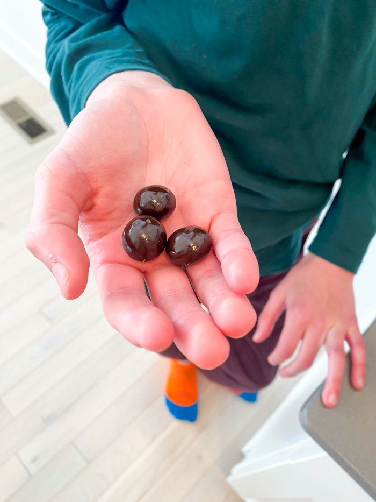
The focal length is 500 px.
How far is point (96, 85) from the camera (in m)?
0.239
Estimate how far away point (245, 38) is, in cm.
22.8
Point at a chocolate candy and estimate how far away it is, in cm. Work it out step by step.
Position in the image: (144, 238)
Edge pixels: (142, 261), (146, 216)
Size in the image = √((146 − 142)² + (261 − 216)²) = 45 px
True size ≈ 2.0 cm
Depth = focal length × true size / size in the image = 500 × 2.0 / 45 = 22.2 cm
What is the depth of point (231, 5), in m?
0.222
